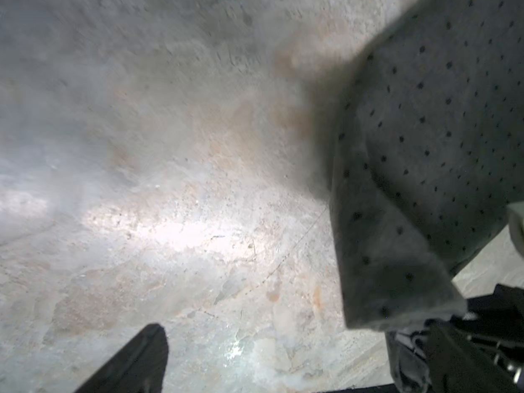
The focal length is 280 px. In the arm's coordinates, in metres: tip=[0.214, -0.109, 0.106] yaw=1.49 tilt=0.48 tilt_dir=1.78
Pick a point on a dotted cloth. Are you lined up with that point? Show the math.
Dotted cloth: at (471, 111)
Where the gripper would land: (228, 208)
Offset right in the image ~ 0.210 m
Offset up in the image ~ 0.044 m
Image right, in the arm's axes = (cos(yaw), sin(yaw)) = (cos(1.49), sin(1.49)) = (0.081, 0.997)
Image up, in the arm's axes = (-sin(yaw), cos(yaw)) = (-0.997, 0.081)
Move = offset right * image right + offset up * image up = 0.210 * (0.081, 0.997) + 0.044 * (-0.997, 0.081) = (-0.027, 0.213) m
New position = tip + move = (0.214, -0.109) + (-0.027, 0.213) = (0.187, 0.104) m
Distance to move = sqrt((-0.027)**2 + 0.213**2) = 0.215 m
Lined up (within 0.02 m)? 0.215 >= 0.02, so no
